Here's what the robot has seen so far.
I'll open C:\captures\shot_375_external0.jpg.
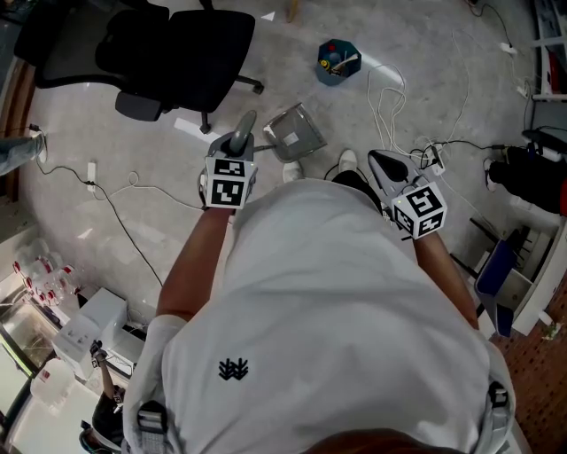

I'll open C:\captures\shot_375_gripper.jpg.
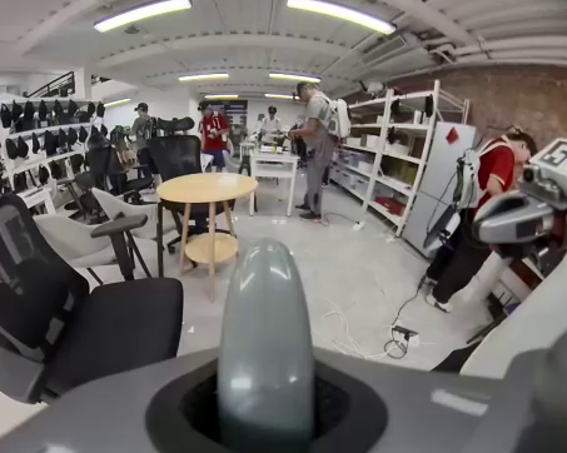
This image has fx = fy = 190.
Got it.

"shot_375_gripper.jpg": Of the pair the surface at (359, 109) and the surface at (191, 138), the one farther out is the surface at (359, 109).
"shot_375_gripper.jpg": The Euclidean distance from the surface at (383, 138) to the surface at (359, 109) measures 1.38 m.
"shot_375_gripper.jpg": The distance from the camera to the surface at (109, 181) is 1.58 m.
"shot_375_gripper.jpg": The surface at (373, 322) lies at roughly 1.15 m from the camera.
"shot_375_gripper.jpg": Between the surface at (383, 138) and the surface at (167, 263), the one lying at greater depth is the surface at (383, 138).
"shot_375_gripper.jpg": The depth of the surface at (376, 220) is 2.88 m.
